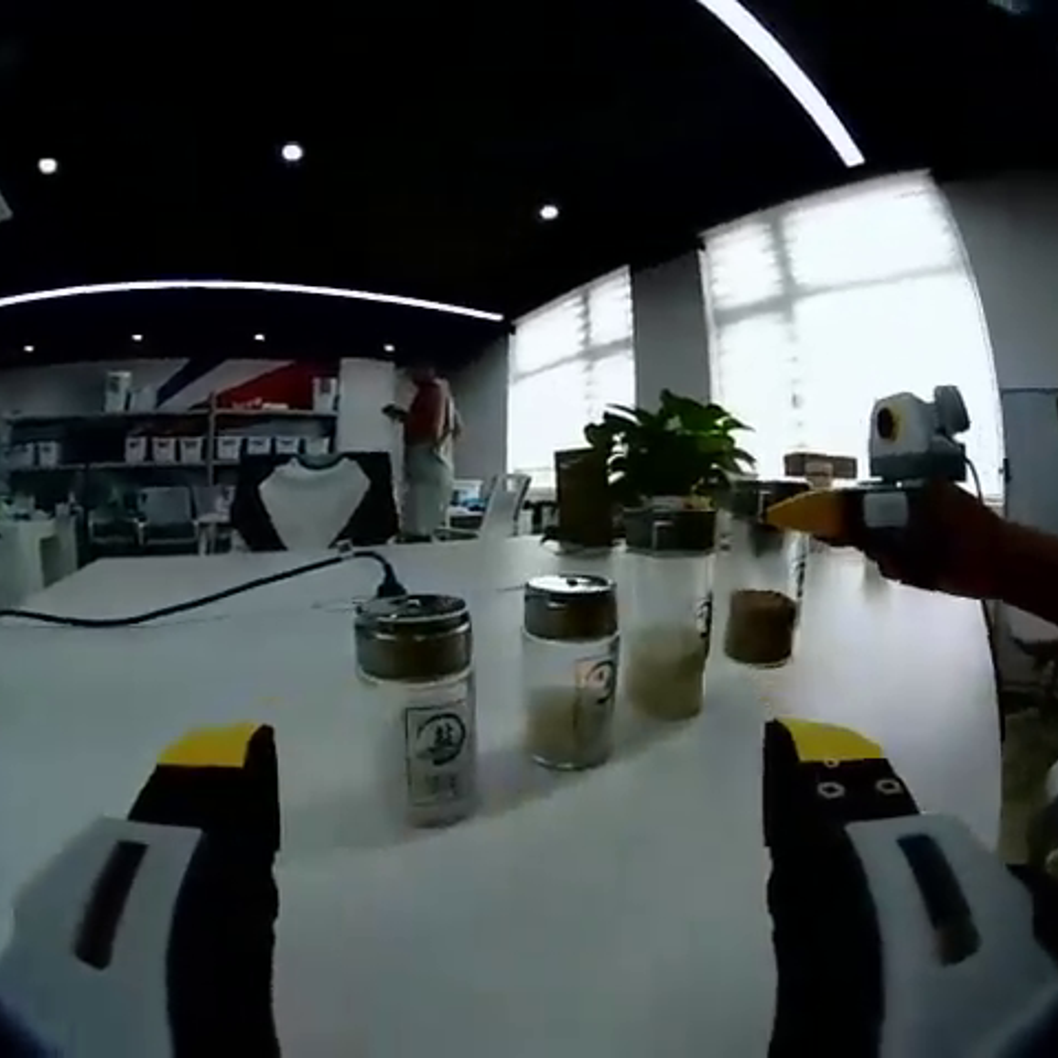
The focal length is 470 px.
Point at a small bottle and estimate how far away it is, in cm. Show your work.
Position in the image: (569, 611)
Edge pixels: (523, 672), (616, 672)
Apparent size = 616 - 523 = 93 px
Actual size ≈ 4.2 cm
Depth = focal length * actual size / apparent size = 470 * 4.2 / 93 = 21.2 cm
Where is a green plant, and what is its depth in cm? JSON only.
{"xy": [677, 450], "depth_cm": 93.9}
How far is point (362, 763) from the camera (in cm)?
19.8
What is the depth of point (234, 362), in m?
4.260
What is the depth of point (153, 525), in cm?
315.0
